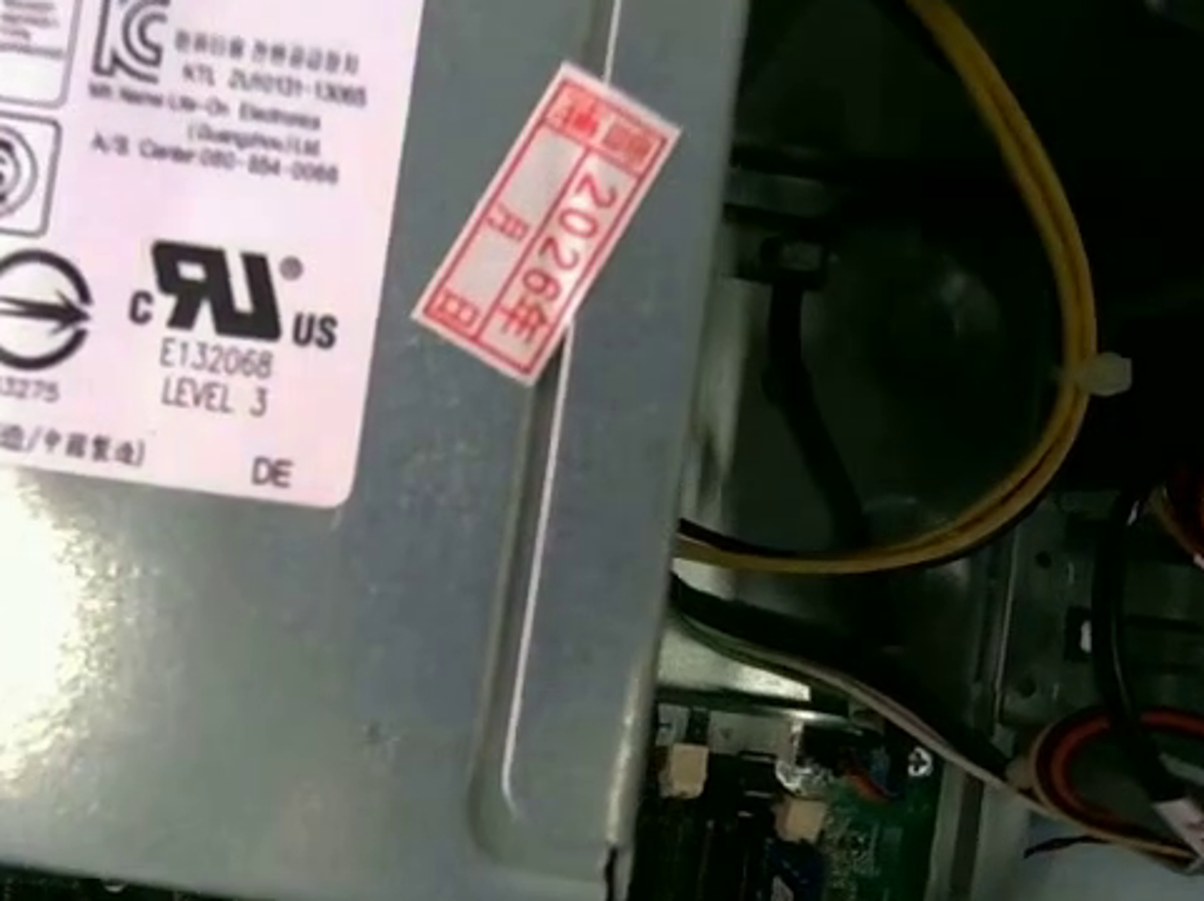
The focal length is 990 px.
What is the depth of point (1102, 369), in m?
0.12
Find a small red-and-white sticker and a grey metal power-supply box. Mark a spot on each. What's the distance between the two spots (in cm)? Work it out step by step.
Small red-and-white sticker: at (516, 276), depth ≈ 4.9 cm
Grey metal power-supply box: at (356, 697), depth ≈ 4.9 cm
Offset in the image plane ≈ 2.2 cm
Depth offset = 4.9 - 4.9 = 0.0 cm
Distance = √(offset in the image plane² + depth offset²) = √(2.2² + 0.0²) = 2.2 cm
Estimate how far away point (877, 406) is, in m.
0.21
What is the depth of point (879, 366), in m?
0.21
